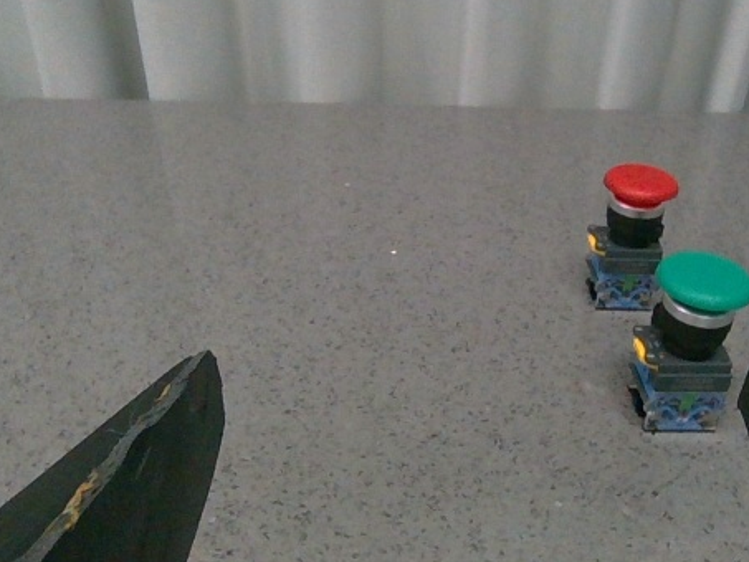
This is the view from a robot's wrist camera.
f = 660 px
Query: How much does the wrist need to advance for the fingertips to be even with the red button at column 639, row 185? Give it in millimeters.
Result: 223
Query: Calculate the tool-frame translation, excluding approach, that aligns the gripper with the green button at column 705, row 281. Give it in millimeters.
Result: right by 106 / down by 81
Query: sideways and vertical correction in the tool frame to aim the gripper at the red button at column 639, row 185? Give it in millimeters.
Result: right by 105 / down by 82
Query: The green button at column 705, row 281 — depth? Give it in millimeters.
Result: 260
